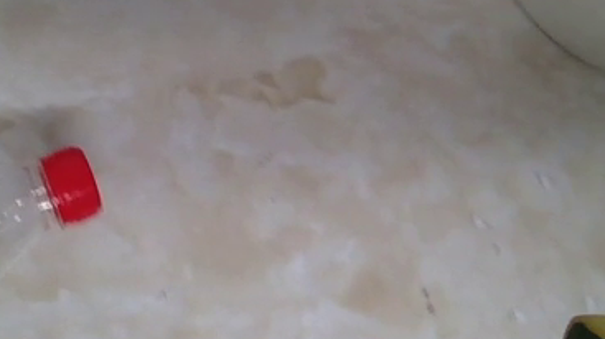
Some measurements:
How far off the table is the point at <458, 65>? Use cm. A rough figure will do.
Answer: 0 cm.
